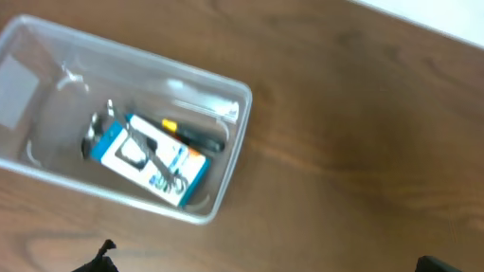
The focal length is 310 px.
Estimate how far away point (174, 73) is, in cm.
41.4
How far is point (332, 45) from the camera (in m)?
0.546
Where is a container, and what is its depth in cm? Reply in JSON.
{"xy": [52, 70], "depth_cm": 46.4}
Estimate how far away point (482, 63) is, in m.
0.578
